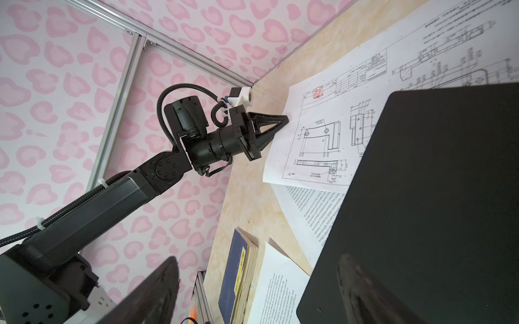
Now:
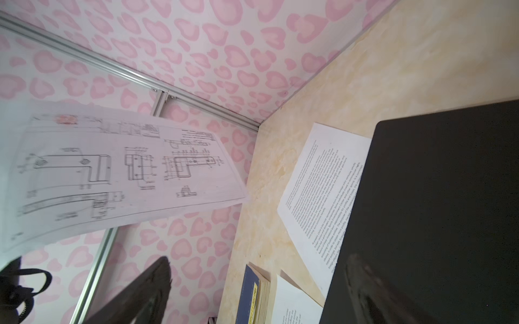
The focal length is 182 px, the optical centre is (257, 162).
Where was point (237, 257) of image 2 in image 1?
[226, 220]
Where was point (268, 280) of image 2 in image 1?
[256, 245]
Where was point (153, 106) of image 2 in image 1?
[128, 53]
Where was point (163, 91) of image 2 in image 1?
[140, 35]
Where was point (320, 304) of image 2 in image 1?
[307, 273]
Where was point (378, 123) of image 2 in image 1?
[392, 94]
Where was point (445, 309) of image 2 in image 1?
[437, 293]
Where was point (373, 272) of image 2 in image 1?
on the gripper
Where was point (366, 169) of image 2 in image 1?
[370, 146]
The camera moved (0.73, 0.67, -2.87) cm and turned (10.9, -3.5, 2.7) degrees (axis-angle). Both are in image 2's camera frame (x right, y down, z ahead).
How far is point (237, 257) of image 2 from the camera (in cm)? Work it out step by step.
Same point in image 1: (226, 220)
Lens distortion: small, but non-square pixels can throw off triangulation
Depth by eye ≈ 58.7 cm
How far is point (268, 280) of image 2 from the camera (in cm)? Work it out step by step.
Same point in image 1: (256, 245)
Lens distortion: small, but non-square pixels can throw off triangulation
Depth by eye ≈ 38.7 cm
